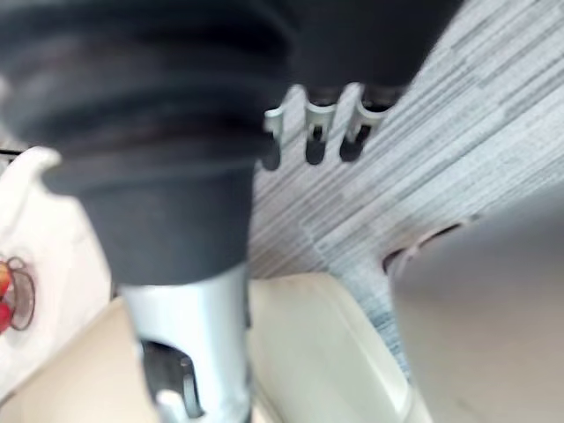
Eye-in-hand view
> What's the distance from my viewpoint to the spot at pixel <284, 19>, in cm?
5.8 cm
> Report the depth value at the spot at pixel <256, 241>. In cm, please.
68.4 cm
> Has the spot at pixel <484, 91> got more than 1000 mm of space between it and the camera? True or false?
False
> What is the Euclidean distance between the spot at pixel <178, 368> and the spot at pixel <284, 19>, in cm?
7.3 cm
